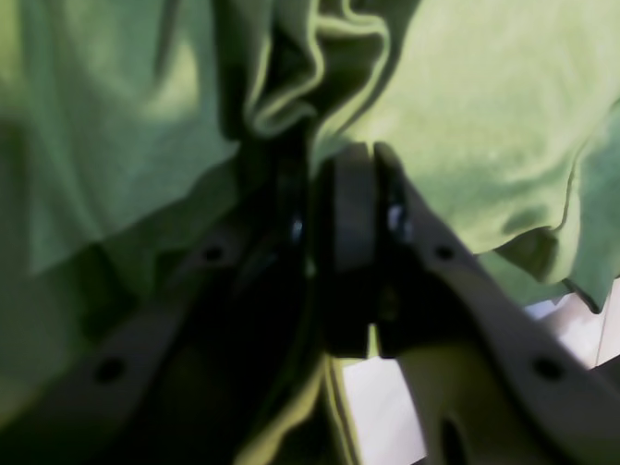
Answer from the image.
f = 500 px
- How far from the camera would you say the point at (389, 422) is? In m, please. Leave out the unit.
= 0.223
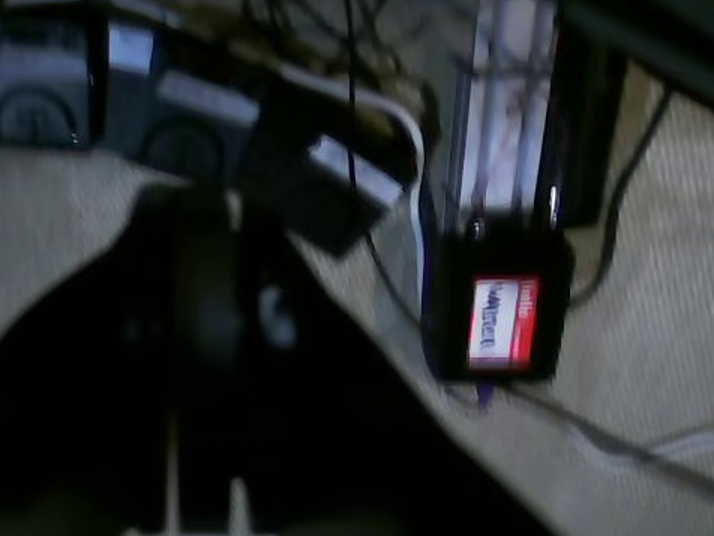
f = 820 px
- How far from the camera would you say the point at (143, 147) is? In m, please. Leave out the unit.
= 0.625
